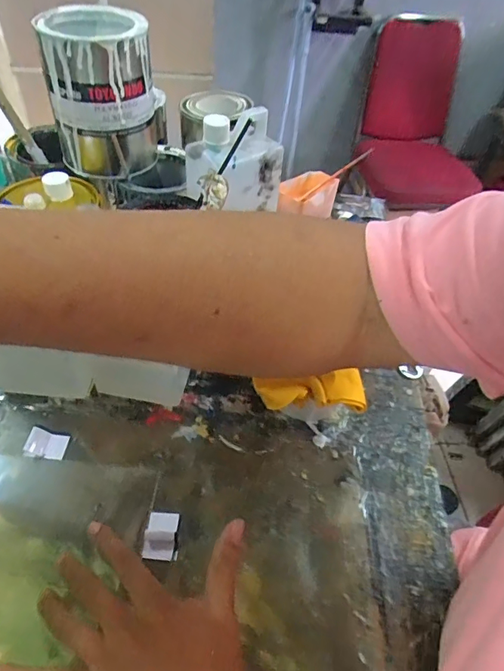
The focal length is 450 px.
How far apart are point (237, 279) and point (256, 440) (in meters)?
0.32

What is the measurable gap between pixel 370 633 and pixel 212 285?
1.120 feet

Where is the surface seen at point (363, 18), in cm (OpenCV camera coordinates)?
(37.6, -106.8, 151.9)

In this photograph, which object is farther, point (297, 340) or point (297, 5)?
point (297, 5)

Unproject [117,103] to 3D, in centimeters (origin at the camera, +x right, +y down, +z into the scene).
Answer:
(-13.4, -23.1, 45.0)

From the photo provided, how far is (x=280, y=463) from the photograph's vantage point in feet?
1.53

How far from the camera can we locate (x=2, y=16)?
1581 mm

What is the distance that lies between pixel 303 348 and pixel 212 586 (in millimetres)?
240

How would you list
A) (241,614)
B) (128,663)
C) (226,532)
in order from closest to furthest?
(128,663)
(226,532)
(241,614)

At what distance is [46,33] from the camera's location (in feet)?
1.34

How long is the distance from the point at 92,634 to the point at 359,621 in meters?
0.21

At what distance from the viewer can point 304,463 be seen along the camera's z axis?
46.9cm

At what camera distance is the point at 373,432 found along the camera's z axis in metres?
0.50

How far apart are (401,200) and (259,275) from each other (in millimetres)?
1691

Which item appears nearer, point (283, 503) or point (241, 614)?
point (283, 503)

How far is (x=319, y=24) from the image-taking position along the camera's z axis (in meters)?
1.46

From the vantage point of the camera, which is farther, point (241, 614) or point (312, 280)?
point (241, 614)

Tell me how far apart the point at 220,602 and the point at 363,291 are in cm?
27.4

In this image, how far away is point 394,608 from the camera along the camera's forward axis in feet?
1.27

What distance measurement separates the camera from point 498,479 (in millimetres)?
1300

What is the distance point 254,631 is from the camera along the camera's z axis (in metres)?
0.49

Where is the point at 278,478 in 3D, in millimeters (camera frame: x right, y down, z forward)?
(27, 143, 457)

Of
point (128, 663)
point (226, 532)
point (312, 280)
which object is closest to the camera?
point (312, 280)
